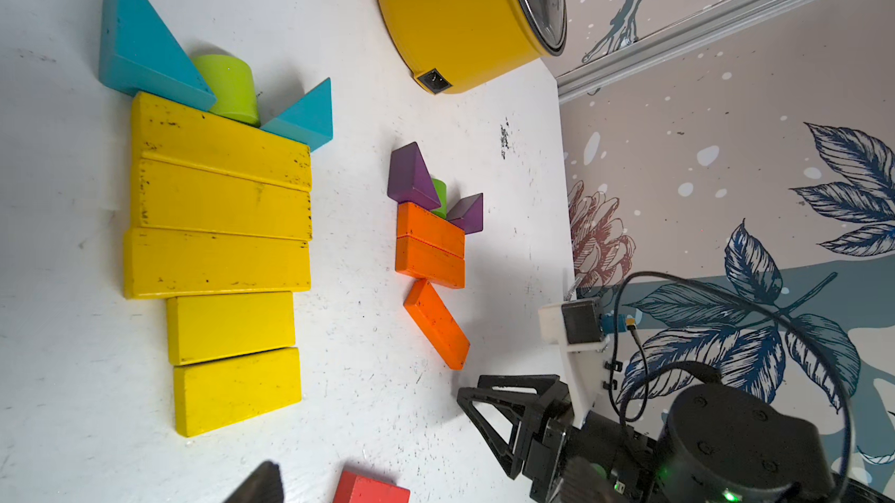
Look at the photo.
### how far away is the green cylinder from the camera in this shot
Report lengths in mm. Roughly is fine.
Approximately 194 millimeters.

### Horizontal and vertical move so the jaws point at the green cylinder in mm? Roughly is fine.
Left by 105 millimeters; up by 85 millimeters.

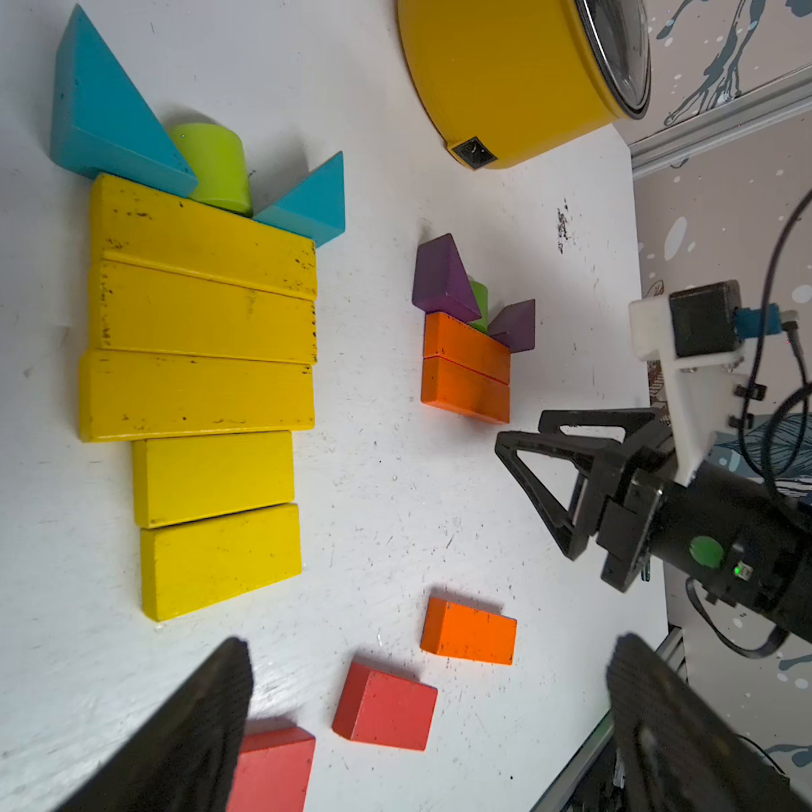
### how far away is the green cylinder from the camera in this shot
Report lengths in mm. Roughly is fine.
Approximately 191 millimeters.

### Horizontal and vertical move so the jaws point at the green cylinder in mm? Roughly is fine.
Left by 90 millimeters; up by 81 millimeters.

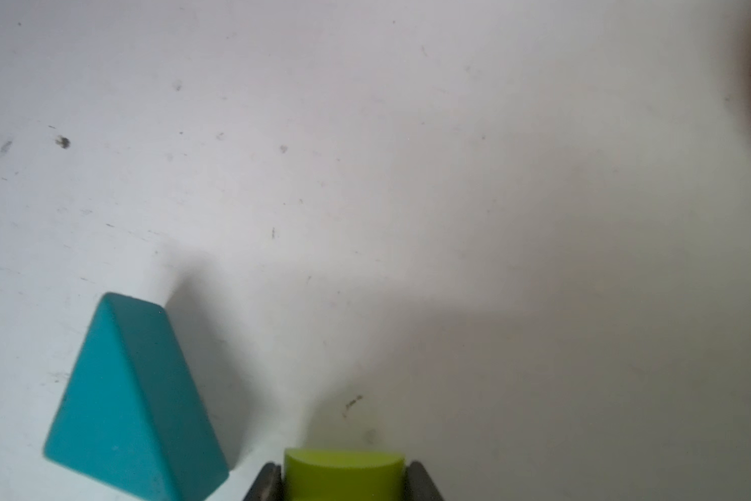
### how far away is the teal triangle at (128, 401) from the camera in this shot
Report lengths in mm. Roughly is fine.
Approximately 86 millimeters.

### Horizontal and vertical move so the jaws point at the teal triangle at (128, 401) in mm? Roughly is fine.
Left by 55 millimeters; up by 25 millimeters.

